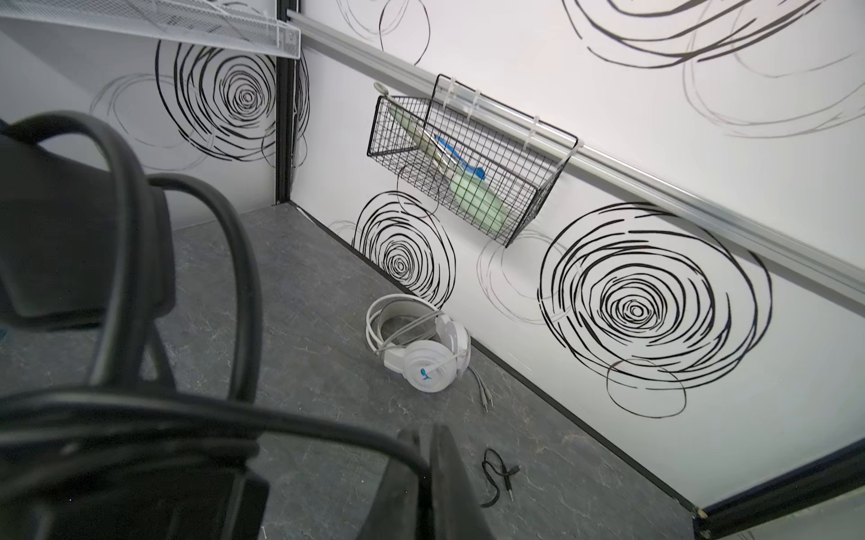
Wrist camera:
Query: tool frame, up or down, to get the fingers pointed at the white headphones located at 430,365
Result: down
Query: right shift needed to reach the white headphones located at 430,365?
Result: yes
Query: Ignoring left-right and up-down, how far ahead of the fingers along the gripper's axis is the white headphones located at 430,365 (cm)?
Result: 31.9 cm
